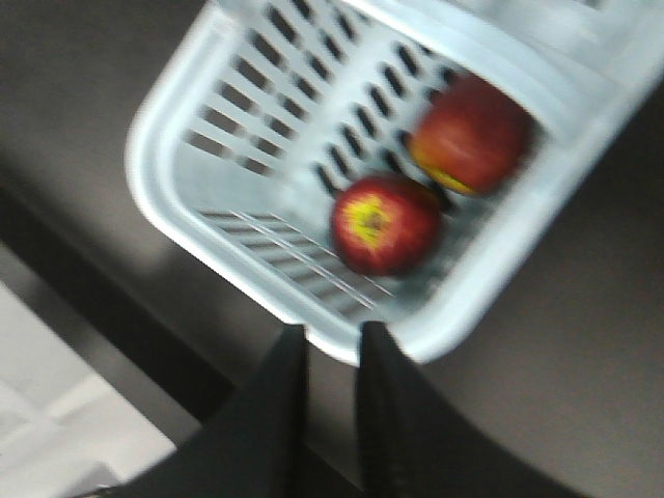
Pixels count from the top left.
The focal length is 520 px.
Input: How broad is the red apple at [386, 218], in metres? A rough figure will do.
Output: 0.07 metres
